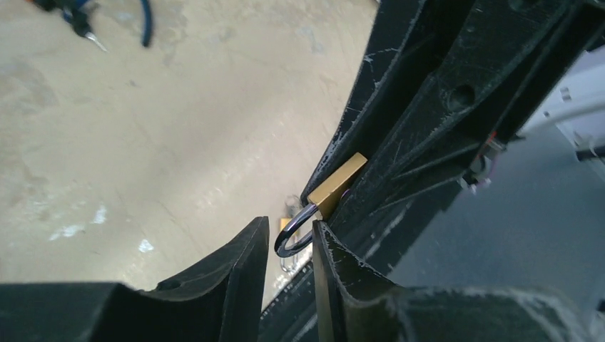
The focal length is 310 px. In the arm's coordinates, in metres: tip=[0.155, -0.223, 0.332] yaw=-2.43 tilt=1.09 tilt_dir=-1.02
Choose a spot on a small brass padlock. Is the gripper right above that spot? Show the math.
Small brass padlock: at (324, 197)
Spot straight below the gripper: (236, 236)
Gap right in the picture ≈ 0.008 m
Gap up in the picture ≈ 0.010 m
Picture right, in the arm's axes = (cos(yaw), sin(yaw)) = (cos(-2.43), sin(-2.43)) = (-0.757, -0.653)
Picture up, in the arm's axes = (-sin(yaw), cos(yaw)) = (0.653, -0.757)
Move = gap right * picture right + gap up * picture up = 0.008 * (-0.757, -0.653) + 0.010 * (0.653, -0.757) = (0.000, -0.013) m
Target = tip + move = (0.155, -0.223) + (0.000, -0.013) = (0.155, -0.236) m
Distance to move = sqrt(0.000^2 + (-0.013)^2) = 0.013 m
Lined up (within 0.02 m)? 0.013 < 0.02, so yes
